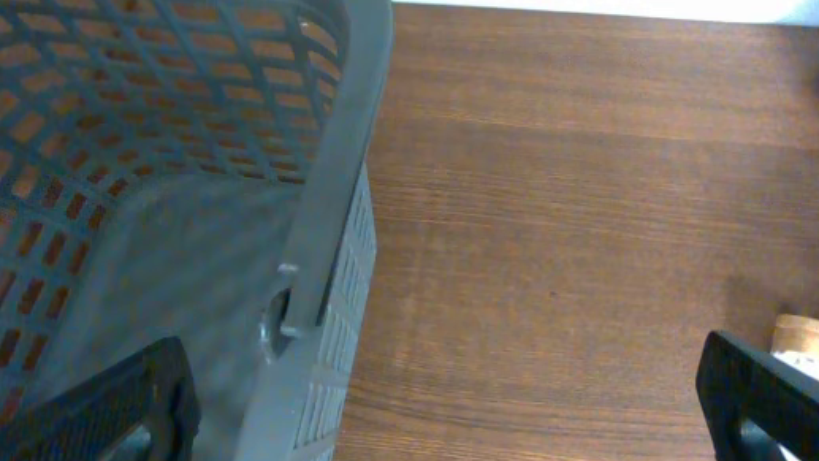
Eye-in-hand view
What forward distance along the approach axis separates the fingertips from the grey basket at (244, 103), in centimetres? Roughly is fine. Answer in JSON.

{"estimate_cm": 26}

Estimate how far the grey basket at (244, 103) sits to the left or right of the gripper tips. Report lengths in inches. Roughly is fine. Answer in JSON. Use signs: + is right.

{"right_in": -5}

